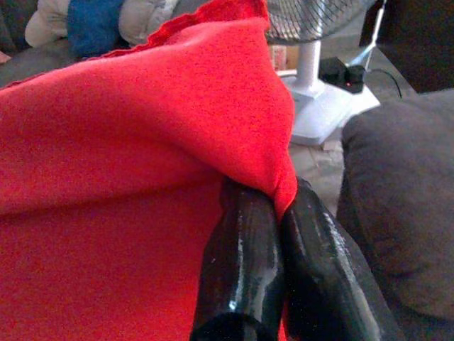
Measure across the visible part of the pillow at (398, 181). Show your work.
Actual size: about 22.9 cm
Edge pixels: (398, 102), (398, 297)
Size in pixels = 297 - 102 = 195 px
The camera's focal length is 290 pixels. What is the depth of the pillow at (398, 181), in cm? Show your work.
Distance from the camera = focal length * actual size / size in pixels = 290 * 22.9 / 195 = 34.1 cm
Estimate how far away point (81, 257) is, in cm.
10.2
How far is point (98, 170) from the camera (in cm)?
8.8
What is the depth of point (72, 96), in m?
0.071
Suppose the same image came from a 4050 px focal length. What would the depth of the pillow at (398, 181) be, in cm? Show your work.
Distance from the camera = focal length * actual size / size in pixels = 4050 * 22.9 / 195 = 475.6 cm
